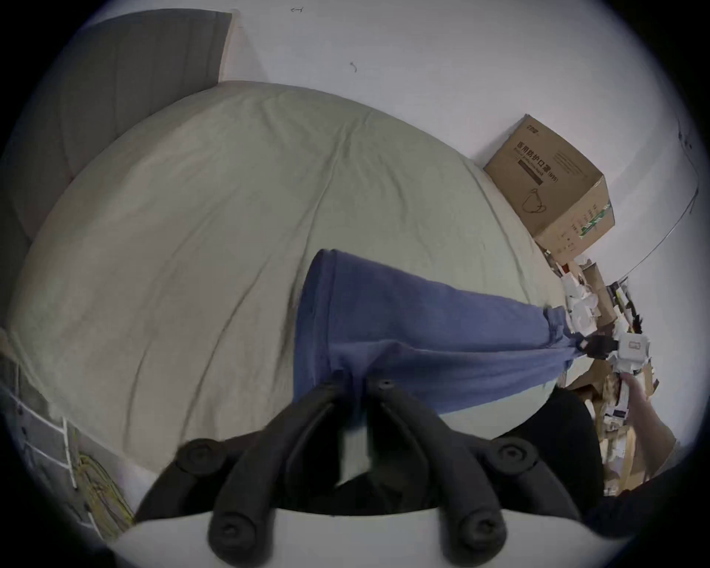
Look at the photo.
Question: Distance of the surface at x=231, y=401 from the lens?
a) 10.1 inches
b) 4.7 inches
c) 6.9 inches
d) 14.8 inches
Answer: b) 4.7 inches

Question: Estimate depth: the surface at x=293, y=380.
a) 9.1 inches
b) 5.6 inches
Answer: b) 5.6 inches

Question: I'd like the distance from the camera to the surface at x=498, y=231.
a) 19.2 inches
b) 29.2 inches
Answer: a) 19.2 inches

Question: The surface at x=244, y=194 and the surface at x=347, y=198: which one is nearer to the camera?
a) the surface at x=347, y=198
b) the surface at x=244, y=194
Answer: b) the surface at x=244, y=194

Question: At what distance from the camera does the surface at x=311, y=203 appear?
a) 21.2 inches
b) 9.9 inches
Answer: b) 9.9 inches

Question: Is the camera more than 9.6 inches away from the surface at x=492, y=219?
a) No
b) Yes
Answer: b) Yes

